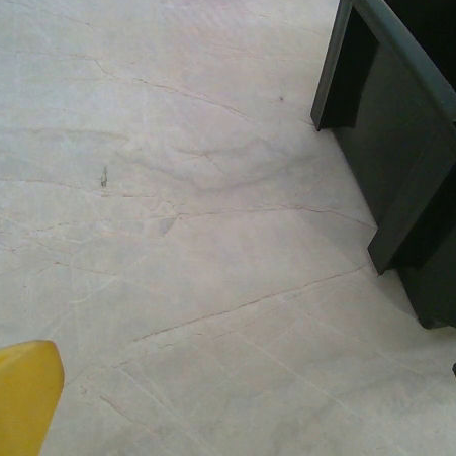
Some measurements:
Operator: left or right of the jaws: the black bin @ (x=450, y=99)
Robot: right
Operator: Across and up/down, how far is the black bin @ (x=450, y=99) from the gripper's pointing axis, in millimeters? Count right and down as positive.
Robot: (58, -51)
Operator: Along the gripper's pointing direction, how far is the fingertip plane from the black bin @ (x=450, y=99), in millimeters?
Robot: 55
